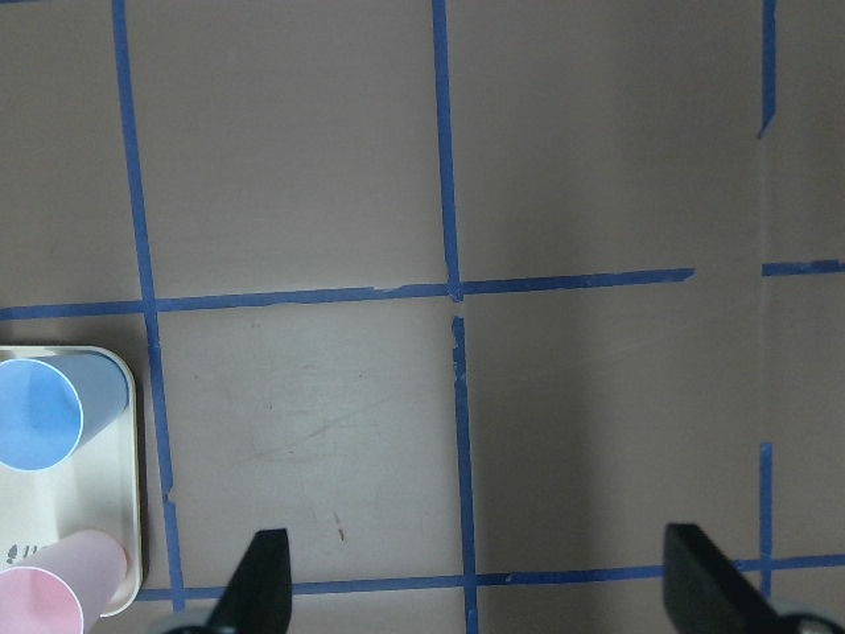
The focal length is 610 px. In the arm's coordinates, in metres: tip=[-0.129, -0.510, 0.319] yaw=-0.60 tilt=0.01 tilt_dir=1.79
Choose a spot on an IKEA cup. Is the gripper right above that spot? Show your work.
IKEA cup: pixel (60, 399)
Spot straight below the gripper: (446, 352)
Error right in the image ≈ -0.300 m
Error up in the image ≈ -0.032 m
Image right, in the arm's axes = (cos(yaw), sin(yaw)) = (cos(-0.60), sin(-0.60)) = (0.825, -0.565)
Image up, in the arm's axes = (-sin(yaw), cos(yaw)) = (0.565, 0.825)
Move = error right · image right + error up · image up = -0.300 · (0.825, -0.565) + (-0.032) · (0.565, 0.825) = (-0.266, 0.143) m
Goal = tip + move = (-0.129, -0.510) + (-0.266, 0.143) = (-0.395, -0.367) m
Length of the move = √((-0.266)² + 0.143²) = 0.302 m
Lined up (within 0.02 m)? 0.302 ≥ 0.02, so no
